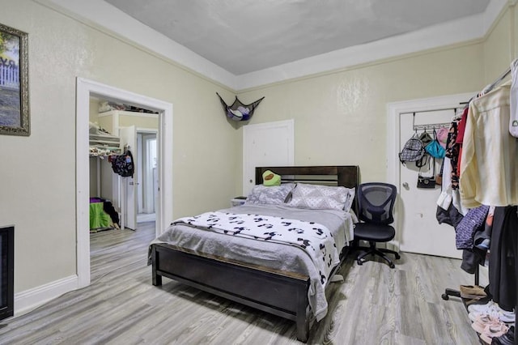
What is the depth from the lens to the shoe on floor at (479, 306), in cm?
189.9
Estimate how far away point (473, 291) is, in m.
2.143
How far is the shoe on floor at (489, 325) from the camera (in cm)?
171.7
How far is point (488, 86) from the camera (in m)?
1.450
